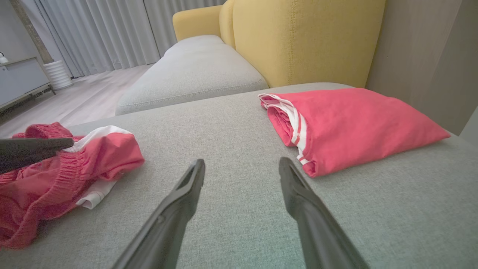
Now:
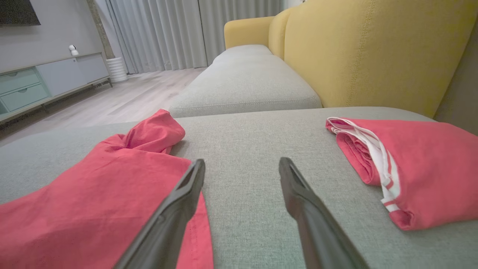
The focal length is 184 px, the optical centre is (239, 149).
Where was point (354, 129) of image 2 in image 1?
[279, 102]
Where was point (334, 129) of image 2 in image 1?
[265, 104]
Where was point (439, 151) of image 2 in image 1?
[347, 111]
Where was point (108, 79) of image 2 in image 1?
[49, 86]
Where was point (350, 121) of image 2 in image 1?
[275, 96]
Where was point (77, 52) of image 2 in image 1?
[6, 59]
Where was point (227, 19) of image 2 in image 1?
[175, 11]
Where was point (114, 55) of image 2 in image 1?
[52, 59]
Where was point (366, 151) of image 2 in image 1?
[287, 119]
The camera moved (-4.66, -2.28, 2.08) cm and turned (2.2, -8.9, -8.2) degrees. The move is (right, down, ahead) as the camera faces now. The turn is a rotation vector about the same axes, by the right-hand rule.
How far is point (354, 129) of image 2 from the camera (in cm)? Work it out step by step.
Same point in image 1: (279, 102)
Lens distortion: small
With the camera's turn undone = (279, 102) rotated by (-2.2, 8.9, 8.2) degrees = (316, 116)
Disparity in x = 316 - 354 = -38 px
Pixels from centre = 316 - 239 = 77 px
Depth = (focal length · move right - pixels from centre · move ahead) / disparity = (184 · (-4.66) - 77 · 2.08) / (-38) = (-857.44 - 160.16) / (-38) = -1017.6 / (-38) = 26.8 cm
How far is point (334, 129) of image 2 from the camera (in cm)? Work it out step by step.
Same point in image 1: (265, 104)
Lens distortion: small
With the camera's turn undone = (265, 104) rotated by (-2.2, 8.9, 8.2) degrees = (301, 116)
Disparity in x = 301 - 334 = -33 px
Pixels from centre = 301 - 239 = 62 px
Depth = (focal length · move right - pixels from centre · move ahead) / disparity = (184 · (-4.66) - 62 · 2.08) / (-33) = (-857.44 - 128.96) / (-33) = -986.4 / (-33) = 29.9 cm
